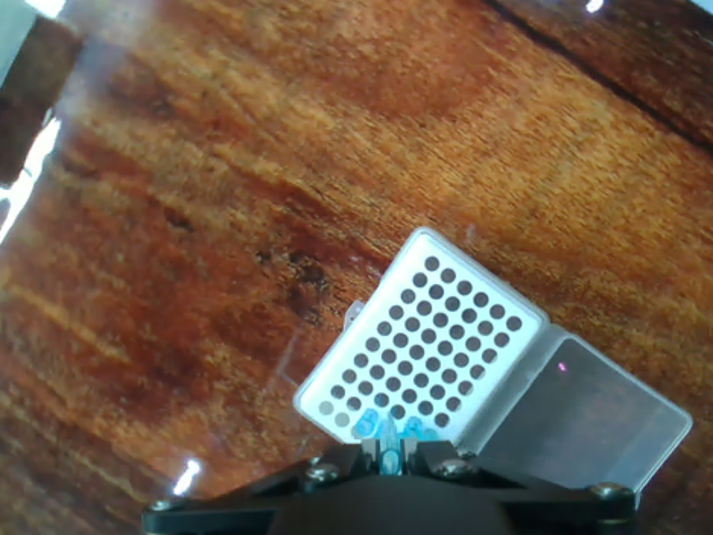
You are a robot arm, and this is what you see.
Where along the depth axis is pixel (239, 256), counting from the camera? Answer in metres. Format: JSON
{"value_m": 0.424}
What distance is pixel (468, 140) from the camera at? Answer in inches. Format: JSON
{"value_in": 15.8}
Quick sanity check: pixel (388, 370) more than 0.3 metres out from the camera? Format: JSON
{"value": true}
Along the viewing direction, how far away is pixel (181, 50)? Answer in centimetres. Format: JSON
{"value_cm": 42.1}
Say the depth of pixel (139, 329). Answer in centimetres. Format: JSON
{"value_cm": 43.5}
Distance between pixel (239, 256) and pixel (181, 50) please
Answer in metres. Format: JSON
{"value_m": 0.128}
